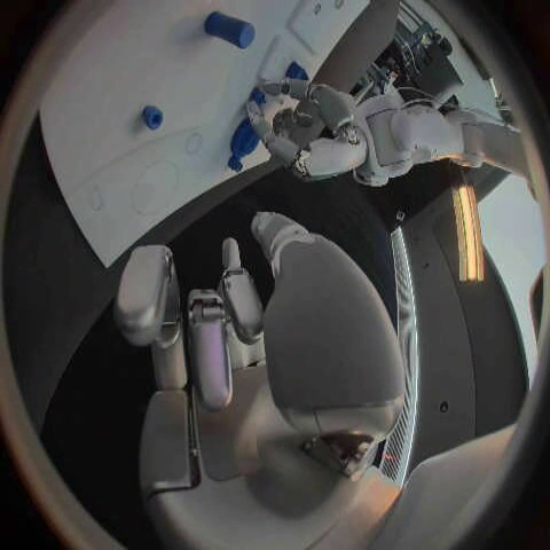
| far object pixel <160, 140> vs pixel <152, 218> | pixel <152, 218> |
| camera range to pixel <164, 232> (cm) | 22.0 |
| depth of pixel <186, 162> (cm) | 15.5 |
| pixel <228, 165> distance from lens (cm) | 23.8 |
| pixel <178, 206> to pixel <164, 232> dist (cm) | 5.1 |
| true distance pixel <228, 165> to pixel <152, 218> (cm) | 14.4 |
